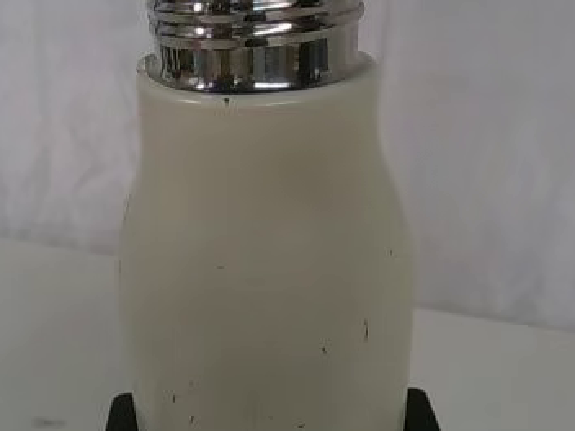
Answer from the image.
From the look of it, pixel (92, 346) is 38.8 cm from the camera.
From the look of it, pixel (106, 235) is 56.7 cm from the camera.
From the look of it, pixel (92, 273) is 46.2 cm from the camera.
From the look of it, pixel (120, 84) is 49.4 cm from the camera.
